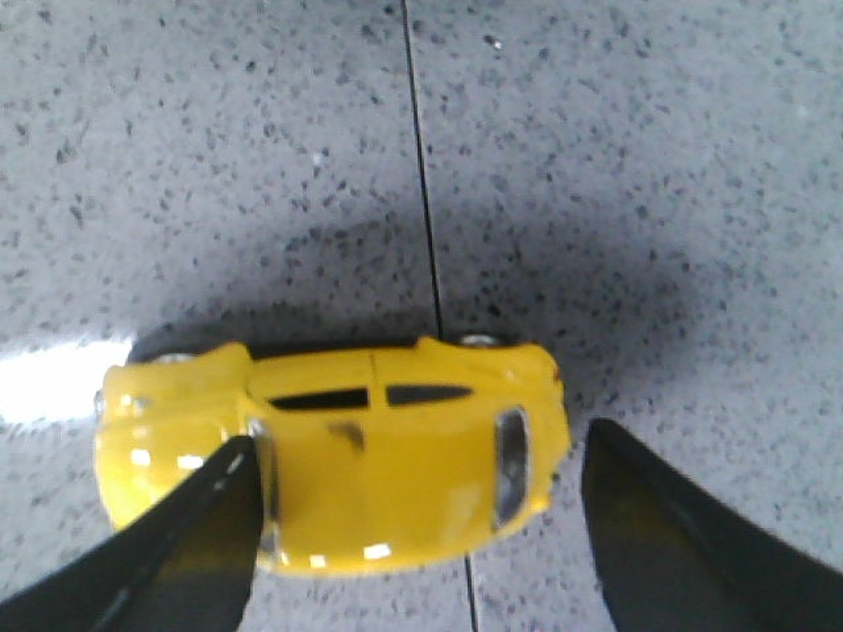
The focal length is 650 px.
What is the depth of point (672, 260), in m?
0.164
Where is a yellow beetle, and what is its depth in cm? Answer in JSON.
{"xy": [405, 457], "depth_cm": 11.3}
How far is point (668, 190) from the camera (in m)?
0.161
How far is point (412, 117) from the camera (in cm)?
14.9
